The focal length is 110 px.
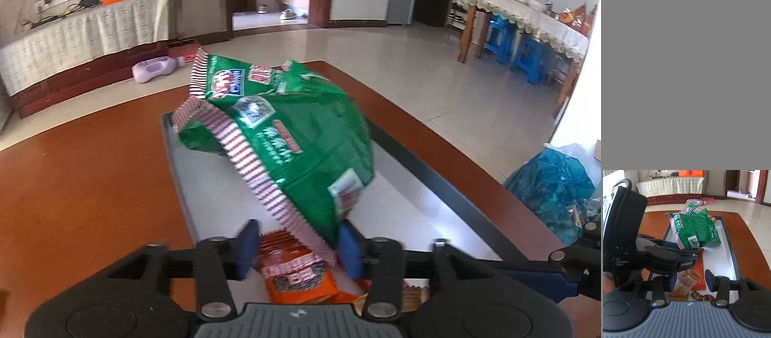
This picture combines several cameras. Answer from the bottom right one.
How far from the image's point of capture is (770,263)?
79.0 centimetres

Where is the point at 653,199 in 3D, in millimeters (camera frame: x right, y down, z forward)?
(-647, -1015, 1797)

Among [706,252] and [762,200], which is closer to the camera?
[706,252]

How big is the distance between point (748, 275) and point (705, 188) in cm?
215.6

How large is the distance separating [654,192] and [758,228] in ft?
5.934

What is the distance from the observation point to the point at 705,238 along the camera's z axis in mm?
236

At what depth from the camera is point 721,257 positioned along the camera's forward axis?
0.266m

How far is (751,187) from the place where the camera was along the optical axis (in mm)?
2291

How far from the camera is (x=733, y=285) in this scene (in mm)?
87

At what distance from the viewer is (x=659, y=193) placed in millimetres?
1689

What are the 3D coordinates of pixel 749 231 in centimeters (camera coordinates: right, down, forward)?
(24.5, -8.5, 36.3)

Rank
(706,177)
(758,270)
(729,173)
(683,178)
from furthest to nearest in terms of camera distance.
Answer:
1. (729,173)
2. (706,177)
3. (683,178)
4. (758,270)

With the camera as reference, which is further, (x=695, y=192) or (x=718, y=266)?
(x=695, y=192)

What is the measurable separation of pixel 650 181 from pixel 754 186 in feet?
8.732

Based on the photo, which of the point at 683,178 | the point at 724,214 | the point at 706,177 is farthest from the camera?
the point at 706,177

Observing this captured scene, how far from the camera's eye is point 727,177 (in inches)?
65.97

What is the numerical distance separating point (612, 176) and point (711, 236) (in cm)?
214.6

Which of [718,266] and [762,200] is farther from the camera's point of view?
[762,200]

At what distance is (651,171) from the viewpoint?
1.691 meters

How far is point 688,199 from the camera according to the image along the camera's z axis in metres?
1.755

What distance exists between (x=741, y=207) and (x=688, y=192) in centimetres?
103.0

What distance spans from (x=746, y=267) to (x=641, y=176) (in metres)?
2.543

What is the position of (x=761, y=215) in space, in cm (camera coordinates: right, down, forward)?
(133.2, -66.6, 149.9)
